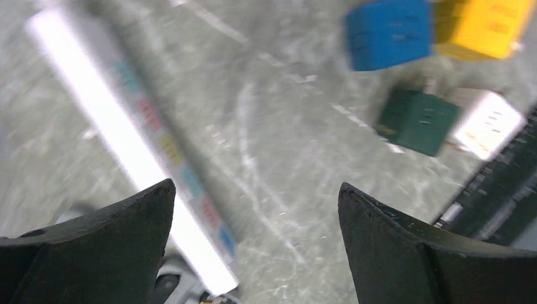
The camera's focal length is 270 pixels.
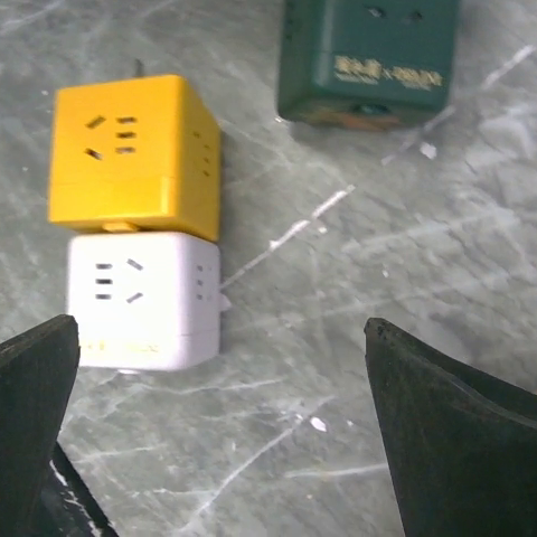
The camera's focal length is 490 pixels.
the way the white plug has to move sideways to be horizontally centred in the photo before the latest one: left.
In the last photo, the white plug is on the left.
